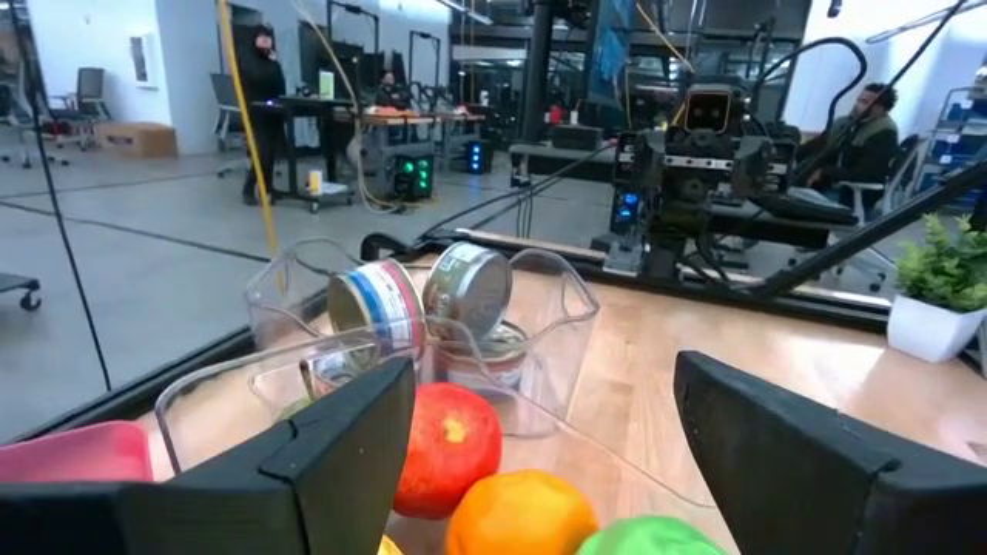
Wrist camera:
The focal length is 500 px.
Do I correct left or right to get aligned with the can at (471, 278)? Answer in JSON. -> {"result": "left"}
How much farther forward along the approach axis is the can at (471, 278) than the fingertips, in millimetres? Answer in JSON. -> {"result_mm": 266}
